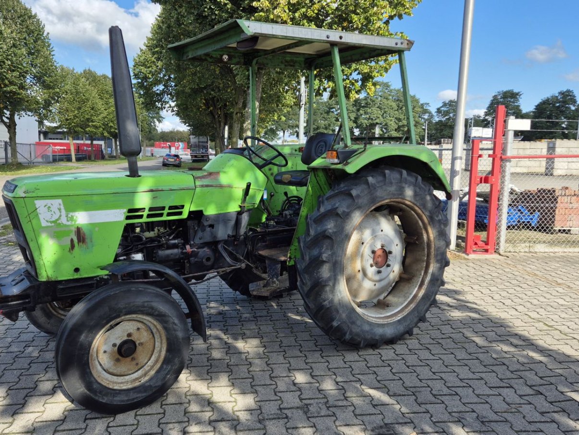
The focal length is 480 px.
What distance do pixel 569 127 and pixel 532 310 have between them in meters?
81.7

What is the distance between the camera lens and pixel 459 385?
323 centimetres

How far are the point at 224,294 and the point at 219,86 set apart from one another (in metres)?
17.2

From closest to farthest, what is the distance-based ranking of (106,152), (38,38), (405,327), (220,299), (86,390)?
(86,390), (405,327), (220,299), (38,38), (106,152)

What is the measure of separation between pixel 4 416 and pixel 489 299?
4.51m

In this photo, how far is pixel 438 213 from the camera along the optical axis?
13.0 ft

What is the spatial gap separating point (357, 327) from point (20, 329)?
9.38 feet

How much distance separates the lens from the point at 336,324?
3.40 metres

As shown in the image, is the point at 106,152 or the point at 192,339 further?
the point at 106,152

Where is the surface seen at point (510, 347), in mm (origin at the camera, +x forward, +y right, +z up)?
(3902, 1762, -1035)

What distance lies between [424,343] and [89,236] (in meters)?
2.69

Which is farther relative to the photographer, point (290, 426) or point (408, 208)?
point (408, 208)

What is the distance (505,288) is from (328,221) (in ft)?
10.4

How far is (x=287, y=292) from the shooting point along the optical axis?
5062 millimetres

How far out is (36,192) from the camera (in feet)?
9.24

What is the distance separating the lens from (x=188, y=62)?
14.2ft

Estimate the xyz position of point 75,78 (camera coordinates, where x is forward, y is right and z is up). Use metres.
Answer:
(41.04, -18.68, 12.12)

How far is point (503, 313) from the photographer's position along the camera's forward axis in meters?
4.71

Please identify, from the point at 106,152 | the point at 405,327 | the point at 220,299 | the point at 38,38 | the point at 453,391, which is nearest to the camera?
the point at 453,391

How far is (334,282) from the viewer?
338 centimetres

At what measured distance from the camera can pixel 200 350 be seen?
3663 millimetres

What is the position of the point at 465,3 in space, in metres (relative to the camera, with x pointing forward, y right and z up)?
(6.91, 2.50, 3.04)

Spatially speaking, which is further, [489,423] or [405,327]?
[405,327]
